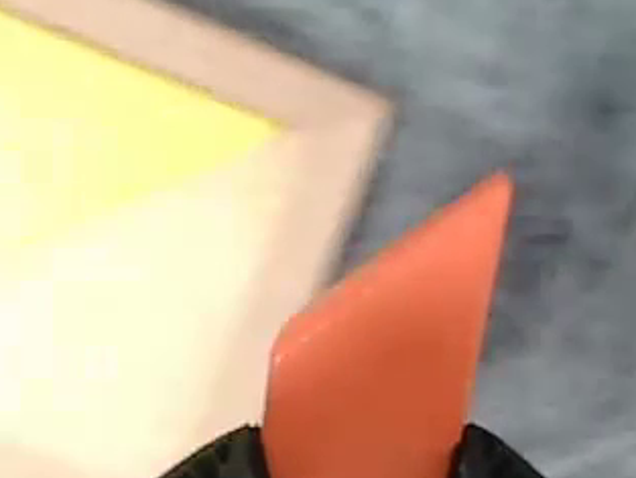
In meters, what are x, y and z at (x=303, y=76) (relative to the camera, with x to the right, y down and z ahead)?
(-0.002, -0.026, 0.151)

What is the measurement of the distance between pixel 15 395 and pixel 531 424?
9.8cm

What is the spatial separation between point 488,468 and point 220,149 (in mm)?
72

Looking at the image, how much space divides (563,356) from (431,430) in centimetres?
5.9

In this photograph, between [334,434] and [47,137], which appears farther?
[47,137]

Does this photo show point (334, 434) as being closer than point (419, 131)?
Yes

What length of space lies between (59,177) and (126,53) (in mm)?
25

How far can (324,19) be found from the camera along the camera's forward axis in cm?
15.8

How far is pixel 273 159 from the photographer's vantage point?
0.158 meters

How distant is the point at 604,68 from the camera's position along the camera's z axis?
0.518ft

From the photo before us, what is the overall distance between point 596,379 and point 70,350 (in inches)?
3.91

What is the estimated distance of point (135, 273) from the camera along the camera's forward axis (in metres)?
0.167

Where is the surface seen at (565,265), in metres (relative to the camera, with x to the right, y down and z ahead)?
(0.046, 0.005, 0.168)

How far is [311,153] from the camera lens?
156 millimetres

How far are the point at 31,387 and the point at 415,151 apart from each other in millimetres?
83

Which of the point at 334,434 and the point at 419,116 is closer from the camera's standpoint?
the point at 334,434

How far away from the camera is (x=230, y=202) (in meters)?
0.162

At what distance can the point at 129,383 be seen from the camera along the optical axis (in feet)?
0.565

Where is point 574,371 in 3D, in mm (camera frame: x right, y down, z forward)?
(49, 25, 173)

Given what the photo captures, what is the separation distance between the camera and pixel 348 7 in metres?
0.158

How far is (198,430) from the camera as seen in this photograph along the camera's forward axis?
174 millimetres
